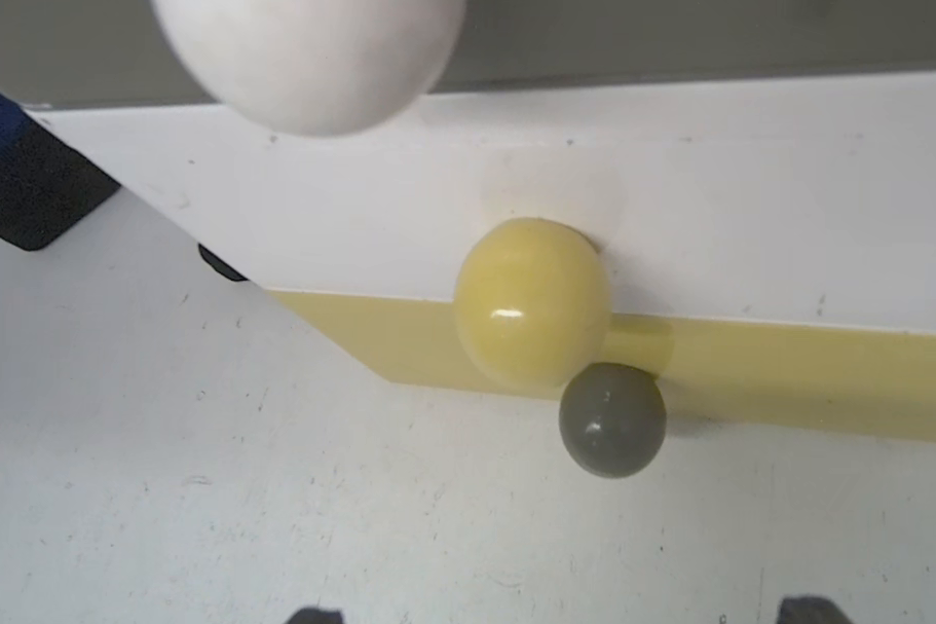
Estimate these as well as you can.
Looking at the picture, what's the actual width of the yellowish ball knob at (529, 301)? 2.8 cm.
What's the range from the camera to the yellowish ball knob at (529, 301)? 11.7 cm.
